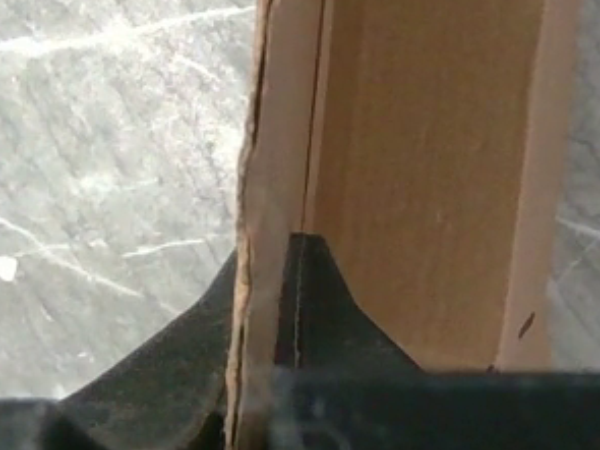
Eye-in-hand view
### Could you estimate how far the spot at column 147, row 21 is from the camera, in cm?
30.4 centimetres.

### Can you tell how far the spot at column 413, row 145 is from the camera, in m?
0.191 metres.

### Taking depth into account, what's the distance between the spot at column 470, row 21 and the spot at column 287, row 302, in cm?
10.1 centimetres.

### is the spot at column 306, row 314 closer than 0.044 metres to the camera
No.

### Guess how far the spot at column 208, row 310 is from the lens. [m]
0.107 metres.

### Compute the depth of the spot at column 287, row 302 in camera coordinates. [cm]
11.0 centimetres.

